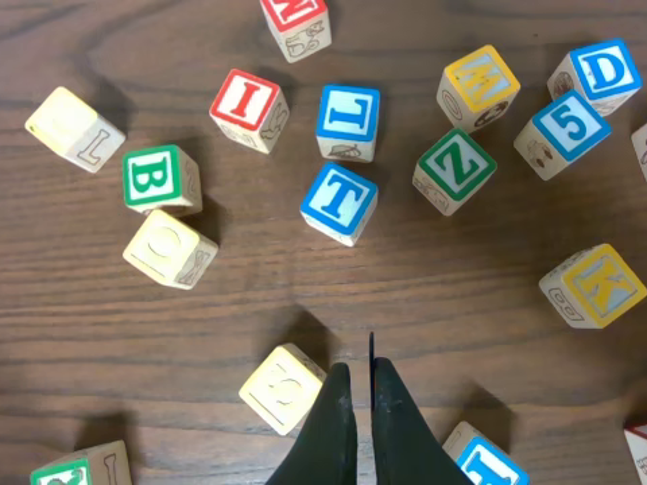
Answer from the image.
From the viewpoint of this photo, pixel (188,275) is 9.2 in away.
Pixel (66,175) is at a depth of 10.6 in.
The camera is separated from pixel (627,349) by 8.6 in.
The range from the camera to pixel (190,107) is 10.6 in.
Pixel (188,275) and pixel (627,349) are 9.2 in apart.
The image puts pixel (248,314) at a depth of 9.6 in.
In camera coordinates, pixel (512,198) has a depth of 9.4 in.
